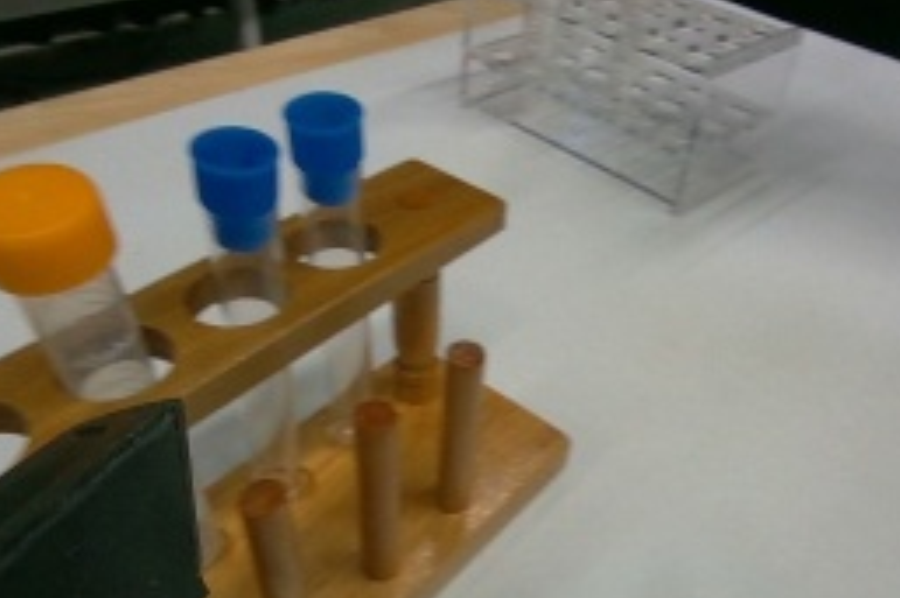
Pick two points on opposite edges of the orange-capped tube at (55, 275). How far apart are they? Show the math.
Physical size ~ 4.2 cm
Edge pixels: (13, 170), (104, 397)
Size in the image = sqrt((104 - 13)**2 + (397 - 170)**2) = 245 px
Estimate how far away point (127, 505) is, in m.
0.073
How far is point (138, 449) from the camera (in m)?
0.074
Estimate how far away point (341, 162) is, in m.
0.157
